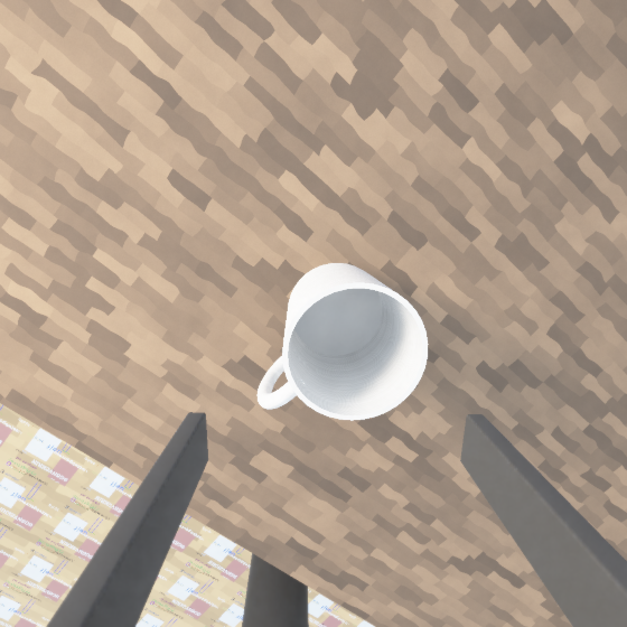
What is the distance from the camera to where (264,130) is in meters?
0.251

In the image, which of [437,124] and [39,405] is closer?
[437,124]

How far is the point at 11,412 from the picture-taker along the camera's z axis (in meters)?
1.269

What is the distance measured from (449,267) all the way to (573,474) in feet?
0.844

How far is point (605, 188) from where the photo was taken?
0.272 metres

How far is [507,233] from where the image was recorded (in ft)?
0.912

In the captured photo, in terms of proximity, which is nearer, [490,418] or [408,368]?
[408,368]

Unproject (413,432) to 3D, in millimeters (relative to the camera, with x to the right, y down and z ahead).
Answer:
(95, 113, 321)

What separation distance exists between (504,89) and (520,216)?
95 mm

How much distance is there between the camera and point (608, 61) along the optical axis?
0.819 ft

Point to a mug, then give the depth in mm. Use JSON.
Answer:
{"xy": [347, 346], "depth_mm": 292}

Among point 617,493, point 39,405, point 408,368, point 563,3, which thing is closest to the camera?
point 408,368

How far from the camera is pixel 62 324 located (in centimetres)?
28.1

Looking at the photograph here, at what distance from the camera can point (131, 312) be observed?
0.281m

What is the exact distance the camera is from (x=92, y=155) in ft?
0.821

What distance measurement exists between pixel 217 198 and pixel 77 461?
5.011 feet

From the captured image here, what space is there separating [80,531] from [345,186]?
1831mm

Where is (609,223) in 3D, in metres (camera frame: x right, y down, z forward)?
(0.245, -0.075, 0.280)
